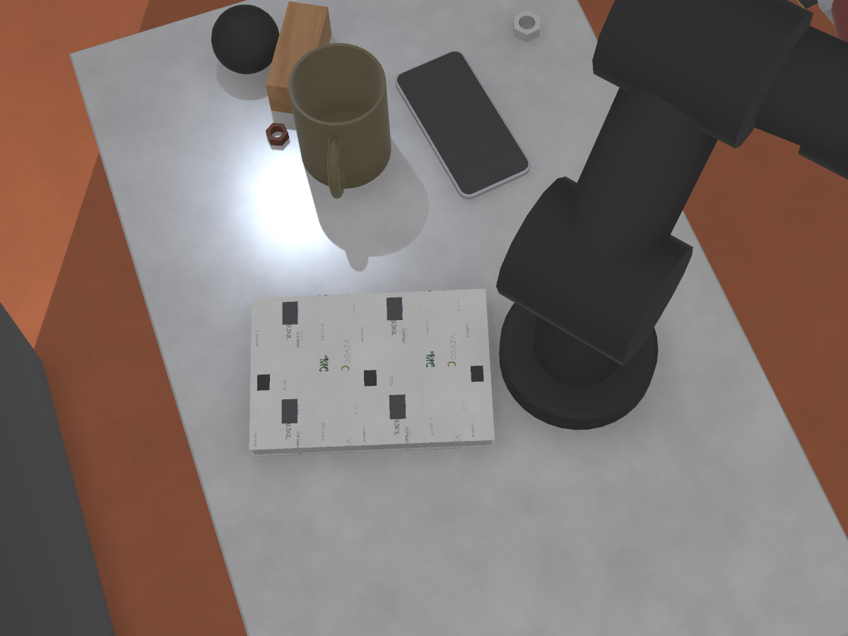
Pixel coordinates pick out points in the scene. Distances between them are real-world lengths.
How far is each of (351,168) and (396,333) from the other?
0.167 m

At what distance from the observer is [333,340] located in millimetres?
1233

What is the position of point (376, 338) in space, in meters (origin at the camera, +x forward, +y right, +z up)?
(1.233, -0.043, -0.019)

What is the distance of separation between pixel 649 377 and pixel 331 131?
352mm

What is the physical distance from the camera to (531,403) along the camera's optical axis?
1.194 metres

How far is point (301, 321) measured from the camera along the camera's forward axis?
48.87 inches

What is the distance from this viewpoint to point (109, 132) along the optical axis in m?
1.349

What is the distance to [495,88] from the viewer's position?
1.360 meters

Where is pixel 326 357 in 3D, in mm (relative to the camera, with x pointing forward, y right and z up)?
(1227, -87, -35)

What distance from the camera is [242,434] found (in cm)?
121.7

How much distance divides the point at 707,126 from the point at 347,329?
0.412 metres

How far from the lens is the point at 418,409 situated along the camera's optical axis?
1.204 m

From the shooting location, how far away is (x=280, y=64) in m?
1.323

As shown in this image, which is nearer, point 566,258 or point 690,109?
point 690,109

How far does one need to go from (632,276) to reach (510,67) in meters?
0.419

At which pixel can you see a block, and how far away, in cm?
(293, 44), 133.3 cm

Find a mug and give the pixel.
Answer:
[340, 97]

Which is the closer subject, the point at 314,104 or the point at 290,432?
the point at 290,432

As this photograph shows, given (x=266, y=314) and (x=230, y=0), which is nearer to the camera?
(x=266, y=314)
